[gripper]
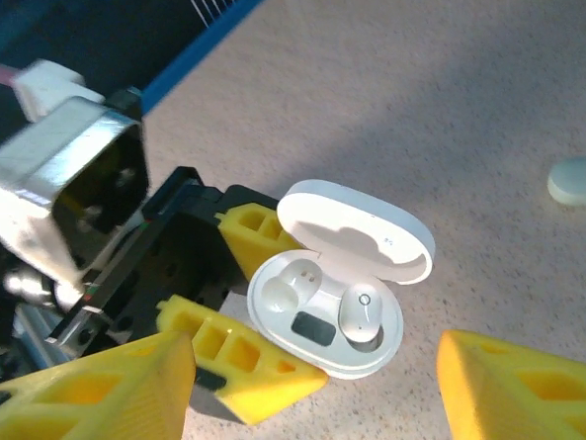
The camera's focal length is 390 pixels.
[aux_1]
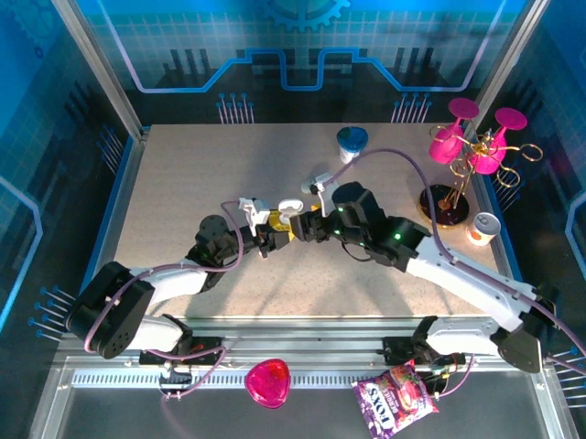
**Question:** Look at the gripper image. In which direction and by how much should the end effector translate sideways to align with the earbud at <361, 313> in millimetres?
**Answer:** right 17 mm

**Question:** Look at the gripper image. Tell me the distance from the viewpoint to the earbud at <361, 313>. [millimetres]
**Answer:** about 138 mm

